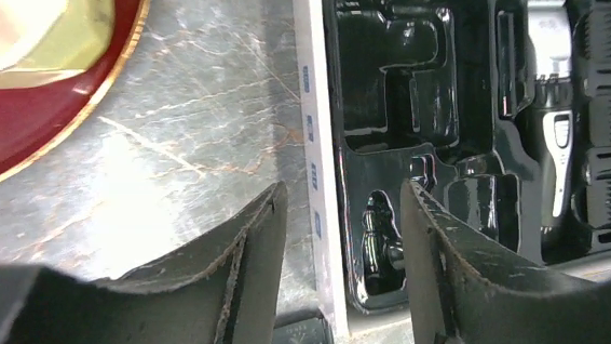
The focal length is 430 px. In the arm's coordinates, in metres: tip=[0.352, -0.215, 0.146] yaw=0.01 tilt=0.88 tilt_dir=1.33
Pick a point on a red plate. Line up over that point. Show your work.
Red plate: pixel (36, 117)
Going straight down, the gripper lands at: (284, 161)
Gap right in the image ≈ -0.139 m
Gap up in the image ≈ 0.028 m
Image right, in the arm's axes = (cos(yaw), sin(yaw)) = (cos(0.01), sin(0.01)) = (1.000, 0.010)
Image up, in the arm's axes = (-sin(yaw), cos(yaw)) = (-0.010, 1.000)
Move = gap right × image right + gap up × image up = -0.139 × (1.000, 0.010) + 0.028 × (-0.010, 1.000) = (-0.139, 0.027) m
New position = tip + move = (0.352, -0.215) + (-0.139, 0.027) = (0.213, -0.188) m
Length of the move = √((-0.139)² + 0.027²) = 0.142 m
Lined up before the move (within 0.02 m)? 0.142 ≥ 0.02, so no
